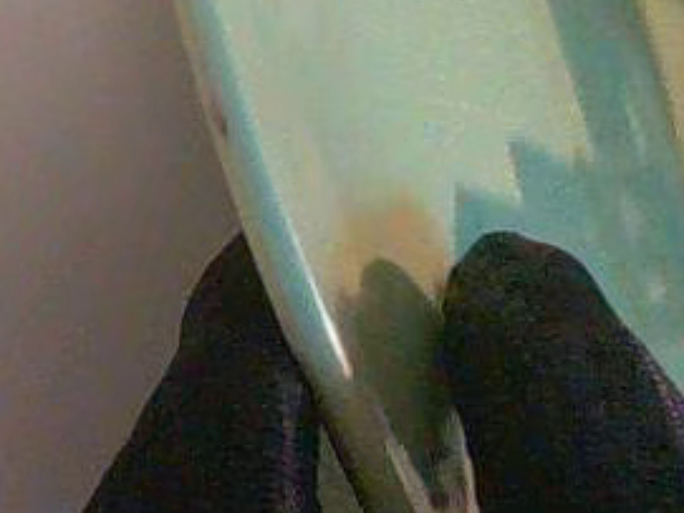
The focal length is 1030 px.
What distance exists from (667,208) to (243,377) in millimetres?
136

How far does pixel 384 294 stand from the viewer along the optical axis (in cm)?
9.0

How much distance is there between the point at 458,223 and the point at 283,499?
0.200ft

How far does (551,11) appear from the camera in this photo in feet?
0.570

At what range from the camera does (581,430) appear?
70 millimetres

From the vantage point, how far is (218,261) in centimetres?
8.2

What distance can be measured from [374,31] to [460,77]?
0.89 inches

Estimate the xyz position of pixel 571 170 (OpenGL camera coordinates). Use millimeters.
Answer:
(36, 13, -163)

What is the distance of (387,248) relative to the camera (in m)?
0.099

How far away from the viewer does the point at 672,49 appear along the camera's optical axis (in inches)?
8.11

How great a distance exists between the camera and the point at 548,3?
174 millimetres

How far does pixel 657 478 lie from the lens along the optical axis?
0.219 feet

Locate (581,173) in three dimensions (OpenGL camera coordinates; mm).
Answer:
(38, 13, -165)

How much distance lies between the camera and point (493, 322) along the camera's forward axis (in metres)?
0.078

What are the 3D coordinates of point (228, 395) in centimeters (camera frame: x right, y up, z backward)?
(-0.8, -0.9, -6.9)

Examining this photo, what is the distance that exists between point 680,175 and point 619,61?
24mm
